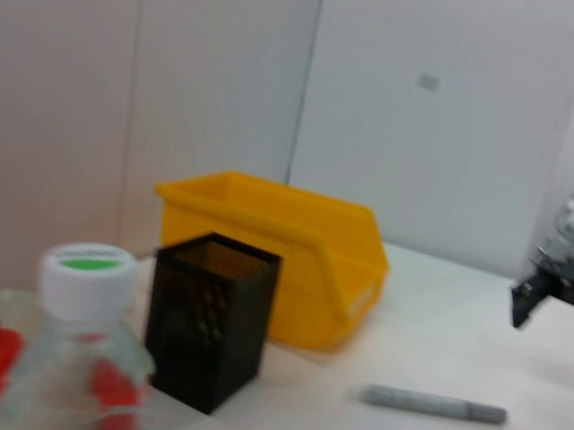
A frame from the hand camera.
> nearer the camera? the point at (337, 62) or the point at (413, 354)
The point at (413, 354).
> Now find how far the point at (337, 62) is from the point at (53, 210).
53.0 centimetres.
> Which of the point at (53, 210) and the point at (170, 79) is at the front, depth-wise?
The point at (53, 210).
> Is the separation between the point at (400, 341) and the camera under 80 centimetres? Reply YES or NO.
YES.
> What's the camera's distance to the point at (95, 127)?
54.2 centimetres.
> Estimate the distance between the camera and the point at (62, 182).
52.6 centimetres.
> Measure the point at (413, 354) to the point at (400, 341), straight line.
2.3 centimetres.
